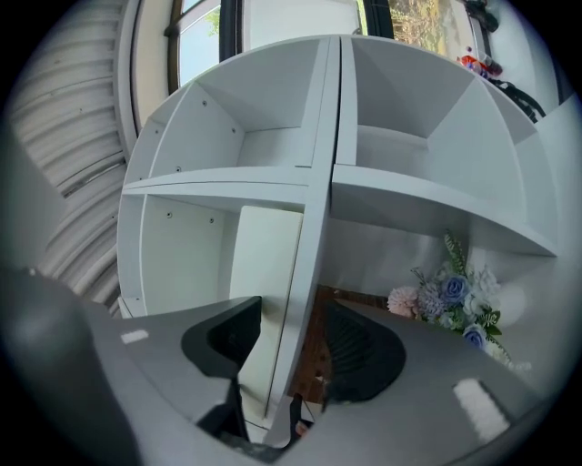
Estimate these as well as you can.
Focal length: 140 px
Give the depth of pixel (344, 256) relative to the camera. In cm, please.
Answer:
about 68 centimeters
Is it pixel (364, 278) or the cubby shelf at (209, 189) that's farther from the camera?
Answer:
pixel (364, 278)
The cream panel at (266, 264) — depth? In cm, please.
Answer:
about 11 centimeters
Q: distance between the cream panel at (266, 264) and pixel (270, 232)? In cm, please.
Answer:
about 3 centimeters
